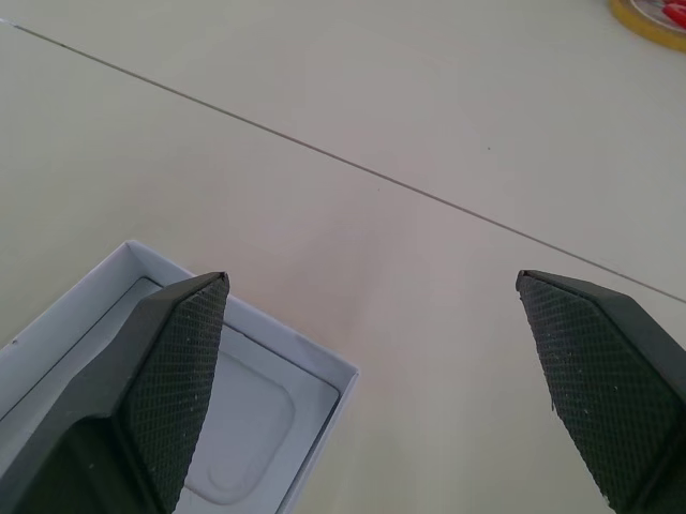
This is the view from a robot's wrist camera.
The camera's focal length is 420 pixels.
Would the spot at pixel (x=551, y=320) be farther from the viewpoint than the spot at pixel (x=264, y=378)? nope
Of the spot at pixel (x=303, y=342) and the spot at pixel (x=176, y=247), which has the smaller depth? the spot at pixel (x=303, y=342)
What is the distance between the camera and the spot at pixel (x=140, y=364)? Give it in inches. 2.4 inches
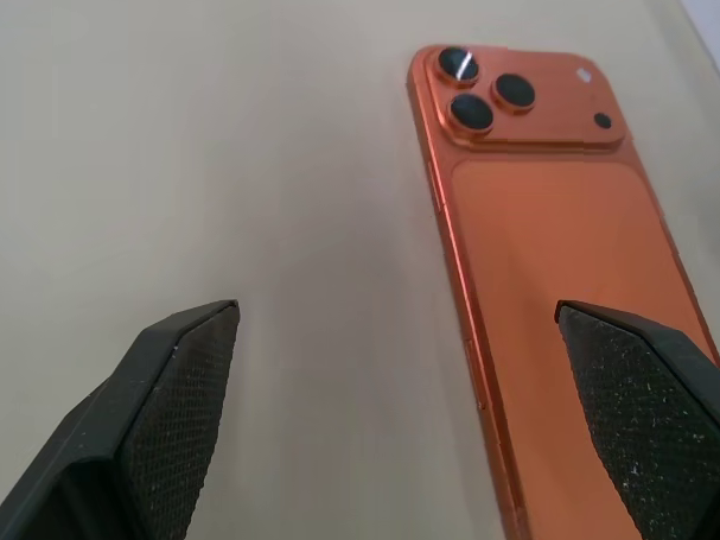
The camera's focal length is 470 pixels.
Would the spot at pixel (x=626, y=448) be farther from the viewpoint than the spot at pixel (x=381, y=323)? nope
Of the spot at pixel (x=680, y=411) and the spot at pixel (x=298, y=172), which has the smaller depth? the spot at pixel (x=680, y=411)
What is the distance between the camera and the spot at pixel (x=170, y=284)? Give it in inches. 4.5 inches
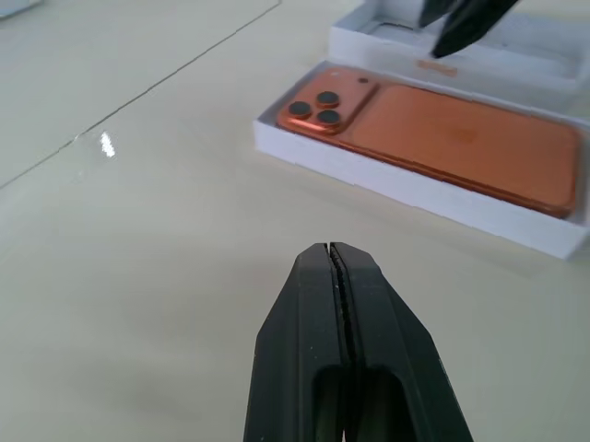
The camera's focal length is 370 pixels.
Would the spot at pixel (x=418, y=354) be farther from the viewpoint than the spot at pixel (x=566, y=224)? nope
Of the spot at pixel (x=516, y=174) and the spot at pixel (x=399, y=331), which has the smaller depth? the spot at pixel (x=399, y=331)
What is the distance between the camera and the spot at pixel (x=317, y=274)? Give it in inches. 3.0 inches
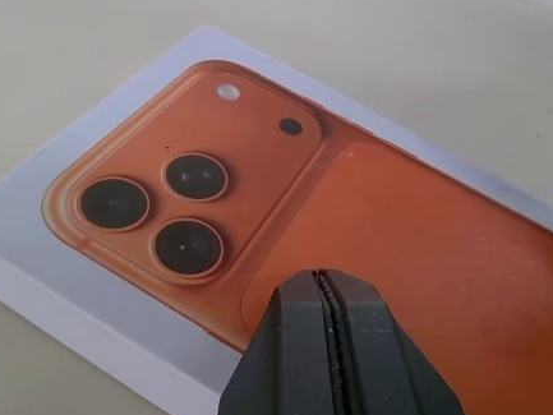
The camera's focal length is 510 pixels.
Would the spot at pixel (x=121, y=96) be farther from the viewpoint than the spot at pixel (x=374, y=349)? yep
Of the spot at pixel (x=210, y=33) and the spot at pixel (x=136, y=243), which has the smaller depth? the spot at pixel (x=136, y=243)
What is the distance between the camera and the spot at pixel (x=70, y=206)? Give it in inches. 4.3 inches
